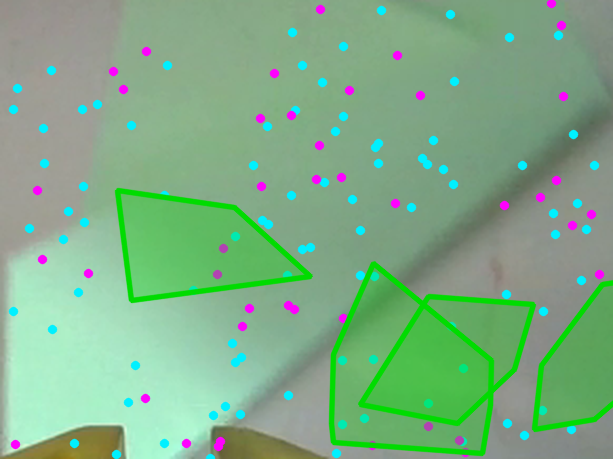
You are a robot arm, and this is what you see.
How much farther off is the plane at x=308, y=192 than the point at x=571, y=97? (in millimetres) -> 27
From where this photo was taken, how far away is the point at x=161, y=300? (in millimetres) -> 172
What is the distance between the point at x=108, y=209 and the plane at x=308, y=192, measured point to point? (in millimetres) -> 52
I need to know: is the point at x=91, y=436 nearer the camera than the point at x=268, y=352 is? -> yep
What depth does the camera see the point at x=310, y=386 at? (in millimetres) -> 155
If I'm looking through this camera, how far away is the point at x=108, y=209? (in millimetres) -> 175
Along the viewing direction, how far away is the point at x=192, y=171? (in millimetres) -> 158
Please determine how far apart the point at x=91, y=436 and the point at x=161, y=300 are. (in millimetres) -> 87
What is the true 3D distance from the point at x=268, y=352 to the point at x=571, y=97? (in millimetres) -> 72
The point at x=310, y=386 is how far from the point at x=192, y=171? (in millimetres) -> 45
